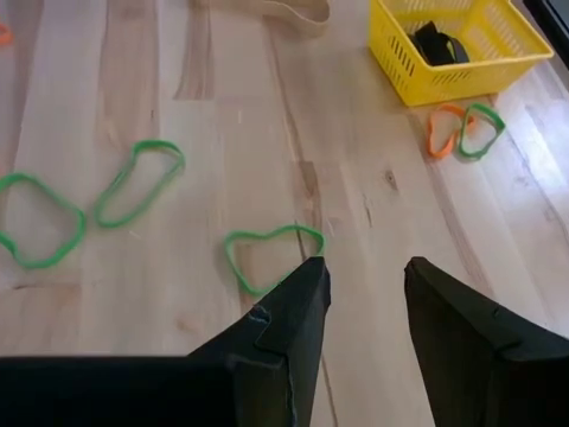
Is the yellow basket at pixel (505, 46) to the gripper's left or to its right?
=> Hmm, right.
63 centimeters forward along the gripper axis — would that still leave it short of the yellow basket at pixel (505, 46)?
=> no
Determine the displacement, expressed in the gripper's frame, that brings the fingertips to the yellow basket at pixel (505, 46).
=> You'd move 16.3 centimeters to the right, 7.4 centimeters up and 33.1 centimeters forward.
